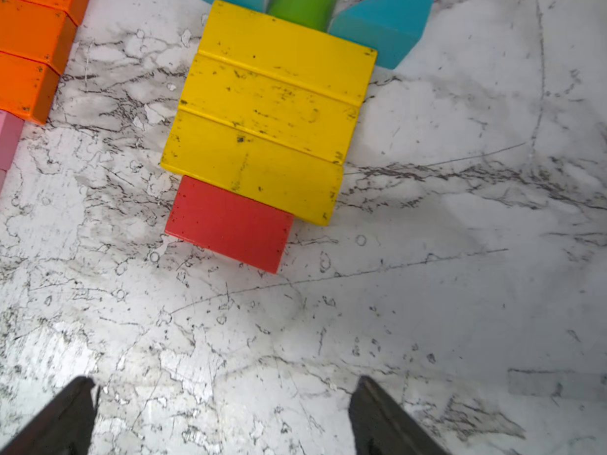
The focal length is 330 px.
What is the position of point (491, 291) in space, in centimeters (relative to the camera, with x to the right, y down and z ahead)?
(9.4, 3.1, 20.4)

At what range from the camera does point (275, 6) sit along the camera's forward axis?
0.180 metres

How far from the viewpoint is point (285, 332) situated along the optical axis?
183 millimetres

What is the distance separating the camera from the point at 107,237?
16.8 cm

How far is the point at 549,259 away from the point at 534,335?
3.8 centimetres

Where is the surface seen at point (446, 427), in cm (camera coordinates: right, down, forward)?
(6.9, 9.4, 19.5)

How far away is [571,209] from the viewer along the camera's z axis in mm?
214

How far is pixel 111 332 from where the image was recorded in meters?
0.166

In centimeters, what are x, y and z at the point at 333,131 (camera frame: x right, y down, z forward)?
(1.4, -4.7, 17.9)

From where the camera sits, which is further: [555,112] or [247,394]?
[555,112]

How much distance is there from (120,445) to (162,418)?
0.026m

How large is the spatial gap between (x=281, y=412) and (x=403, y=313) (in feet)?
0.265

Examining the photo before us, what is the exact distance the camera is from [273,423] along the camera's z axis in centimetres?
18.0

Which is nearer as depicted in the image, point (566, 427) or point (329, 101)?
point (329, 101)

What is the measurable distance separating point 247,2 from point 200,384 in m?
0.193

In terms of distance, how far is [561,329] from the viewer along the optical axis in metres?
0.209

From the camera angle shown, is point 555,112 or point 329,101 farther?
point 555,112

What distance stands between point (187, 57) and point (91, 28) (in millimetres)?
62

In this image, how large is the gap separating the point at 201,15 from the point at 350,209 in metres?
0.138

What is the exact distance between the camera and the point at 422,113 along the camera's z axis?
20.4 cm

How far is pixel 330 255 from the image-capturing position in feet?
0.624
